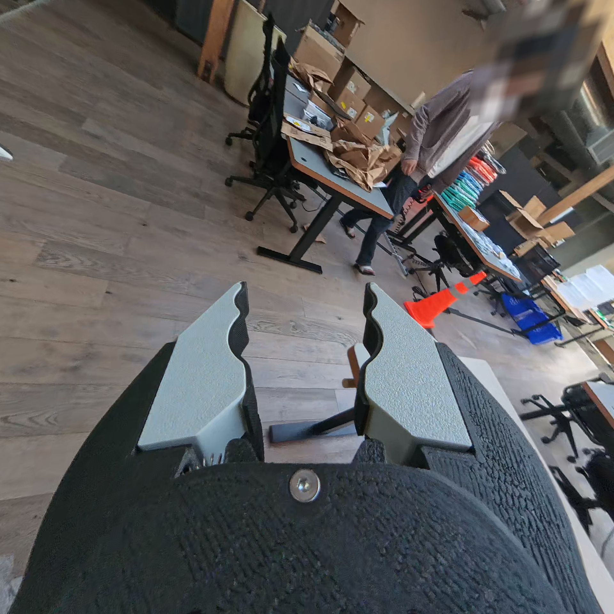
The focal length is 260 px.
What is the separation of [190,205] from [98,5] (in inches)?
121.66

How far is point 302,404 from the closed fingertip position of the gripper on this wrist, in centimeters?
134.1

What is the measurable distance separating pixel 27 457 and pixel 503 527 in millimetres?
1240

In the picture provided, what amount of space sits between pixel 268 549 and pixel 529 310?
5691 millimetres

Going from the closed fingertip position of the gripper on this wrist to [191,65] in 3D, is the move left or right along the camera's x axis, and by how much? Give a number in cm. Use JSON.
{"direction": "left", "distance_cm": 144.3}

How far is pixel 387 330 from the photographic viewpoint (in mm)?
96

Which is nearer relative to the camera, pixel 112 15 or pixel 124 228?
pixel 124 228

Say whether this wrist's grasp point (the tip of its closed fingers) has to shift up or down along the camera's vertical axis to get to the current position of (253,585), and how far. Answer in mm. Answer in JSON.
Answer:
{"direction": "down", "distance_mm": 56}

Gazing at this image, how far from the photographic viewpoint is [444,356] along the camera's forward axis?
0.085m

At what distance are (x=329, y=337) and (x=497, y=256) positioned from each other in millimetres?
2057

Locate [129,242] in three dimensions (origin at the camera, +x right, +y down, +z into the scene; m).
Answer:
(-0.956, -0.350, 1.391)

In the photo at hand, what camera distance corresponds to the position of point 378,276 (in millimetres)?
2688

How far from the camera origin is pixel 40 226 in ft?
3.911

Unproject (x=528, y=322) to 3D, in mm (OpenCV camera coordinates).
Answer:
(3717, 255, 4330)

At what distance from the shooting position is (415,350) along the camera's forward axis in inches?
3.46

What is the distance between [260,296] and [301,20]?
4452mm

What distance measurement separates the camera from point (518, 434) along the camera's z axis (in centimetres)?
6.3

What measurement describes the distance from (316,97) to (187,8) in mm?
3359

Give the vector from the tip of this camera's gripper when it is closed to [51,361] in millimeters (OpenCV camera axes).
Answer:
(-938, 215, 792)

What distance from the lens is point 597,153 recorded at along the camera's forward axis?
499.4 cm

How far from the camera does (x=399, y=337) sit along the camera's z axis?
0.093m

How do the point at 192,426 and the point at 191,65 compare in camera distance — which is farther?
the point at 191,65

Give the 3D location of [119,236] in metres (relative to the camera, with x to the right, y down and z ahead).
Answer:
(-1.002, -0.377, 1.378)

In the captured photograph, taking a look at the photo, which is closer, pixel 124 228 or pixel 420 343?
pixel 420 343

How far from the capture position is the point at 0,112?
141.9cm

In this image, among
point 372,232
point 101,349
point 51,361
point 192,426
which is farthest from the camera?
point 372,232

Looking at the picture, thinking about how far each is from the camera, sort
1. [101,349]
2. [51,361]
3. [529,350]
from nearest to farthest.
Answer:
[51,361]
[101,349]
[529,350]
